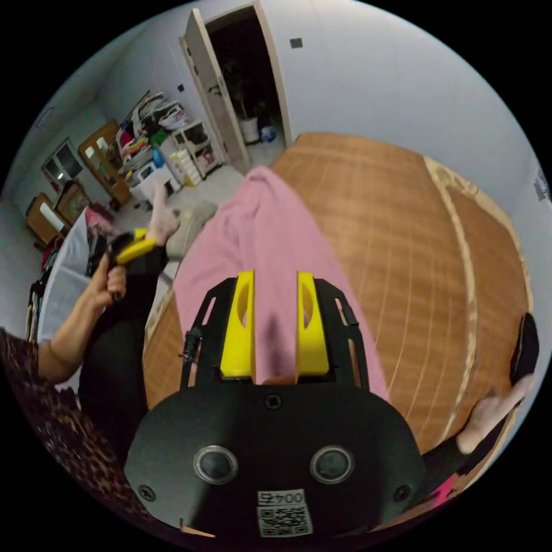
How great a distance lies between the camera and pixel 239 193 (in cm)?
49.6

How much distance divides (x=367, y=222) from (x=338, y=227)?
0.093 metres

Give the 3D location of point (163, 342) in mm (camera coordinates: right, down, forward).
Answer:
(-291, 163, 331)

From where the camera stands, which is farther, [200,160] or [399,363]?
[200,160]

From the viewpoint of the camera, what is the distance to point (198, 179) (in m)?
1.821

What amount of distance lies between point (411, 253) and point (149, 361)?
746mm

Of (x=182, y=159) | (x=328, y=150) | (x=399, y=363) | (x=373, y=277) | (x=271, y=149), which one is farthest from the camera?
(x=271, y=149)

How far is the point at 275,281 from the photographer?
0.349 metres

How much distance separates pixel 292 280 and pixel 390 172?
64.8 centimetres

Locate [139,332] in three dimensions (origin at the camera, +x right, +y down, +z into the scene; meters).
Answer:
(-0.403, 0.157, 0.352)

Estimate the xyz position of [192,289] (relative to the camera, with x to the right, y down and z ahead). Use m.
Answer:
(-0.214, 0.026, 0.377)

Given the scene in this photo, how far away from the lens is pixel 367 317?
0.939 ft

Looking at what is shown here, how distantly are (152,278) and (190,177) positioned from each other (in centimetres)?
196.9

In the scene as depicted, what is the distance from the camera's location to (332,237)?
0.384 meters

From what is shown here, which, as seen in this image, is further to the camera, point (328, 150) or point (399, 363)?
point (328, 150)

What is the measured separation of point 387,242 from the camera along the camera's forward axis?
0.349 metres

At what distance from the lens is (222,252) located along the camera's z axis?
41.0cm

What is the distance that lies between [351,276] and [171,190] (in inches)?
105.77

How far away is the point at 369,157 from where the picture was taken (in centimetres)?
55.5

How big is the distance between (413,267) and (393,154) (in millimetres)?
732

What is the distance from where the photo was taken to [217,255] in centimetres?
40.9

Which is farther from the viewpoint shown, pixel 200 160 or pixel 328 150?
pixel 200 160

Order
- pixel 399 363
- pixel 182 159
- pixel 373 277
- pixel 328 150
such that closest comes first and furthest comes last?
pixel 399 363 → pixel 373 277 → pixel 328 150 → pixel 182 159
